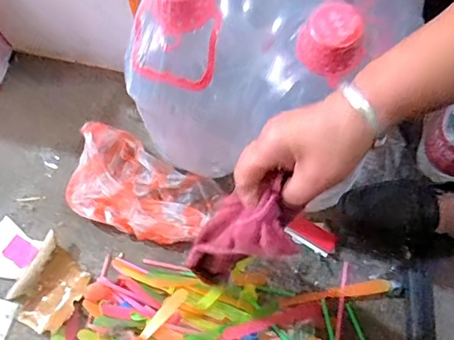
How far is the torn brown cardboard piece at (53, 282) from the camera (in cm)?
67.5
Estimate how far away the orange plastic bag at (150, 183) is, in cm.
70.1
